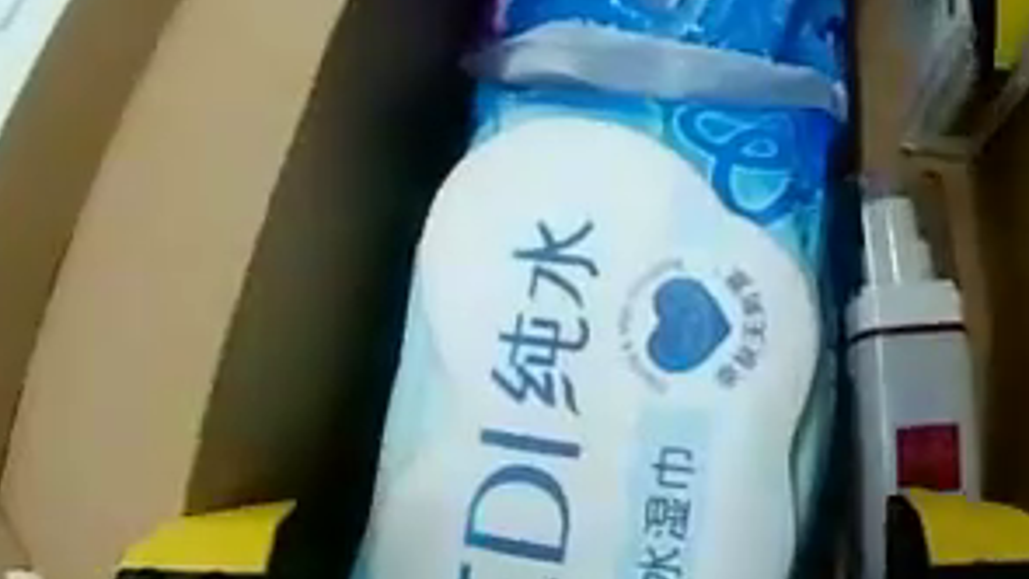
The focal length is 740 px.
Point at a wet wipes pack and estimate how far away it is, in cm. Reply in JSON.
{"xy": [612, 392], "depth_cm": 12.0}
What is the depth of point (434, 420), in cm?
12.2
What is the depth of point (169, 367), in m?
0.116
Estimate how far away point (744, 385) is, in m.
0.118
